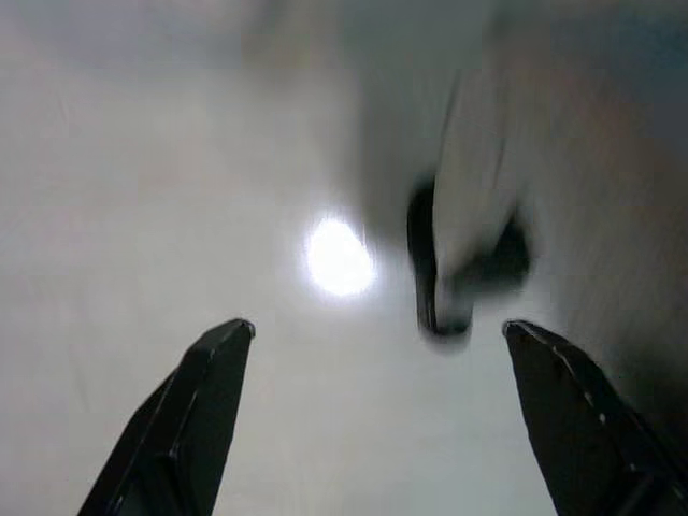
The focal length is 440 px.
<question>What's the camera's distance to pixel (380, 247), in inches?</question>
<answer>20.0 inches</answer>
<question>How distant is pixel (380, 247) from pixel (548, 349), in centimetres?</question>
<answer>41.9 centimetres</answer>
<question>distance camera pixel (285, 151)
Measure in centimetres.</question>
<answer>46.6 centimetres</answer>
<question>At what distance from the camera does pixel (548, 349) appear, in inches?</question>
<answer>3.6 inches</answer>
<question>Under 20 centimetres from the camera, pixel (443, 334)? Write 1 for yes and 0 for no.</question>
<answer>0</answer>
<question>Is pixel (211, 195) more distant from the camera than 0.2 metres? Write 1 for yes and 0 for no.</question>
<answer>1</answer>
